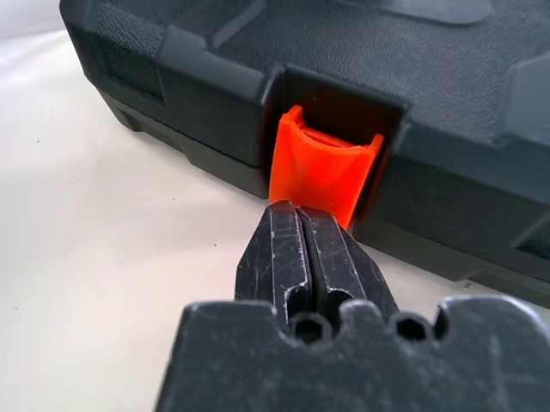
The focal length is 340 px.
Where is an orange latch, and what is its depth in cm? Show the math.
Location: (320, 172)
Endpoints: (274, 150), (364, 182)
Span in the image = sqrt((364 - 274)**2 + (182 - 150)**2) = 96 px
True span ~ 2.6 cm
Depth = focal length * true span / span in the image = 340 * 2.6 / 96 = 9.2 cm
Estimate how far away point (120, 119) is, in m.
0.160
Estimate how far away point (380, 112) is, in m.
0.084
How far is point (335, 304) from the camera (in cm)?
6.1
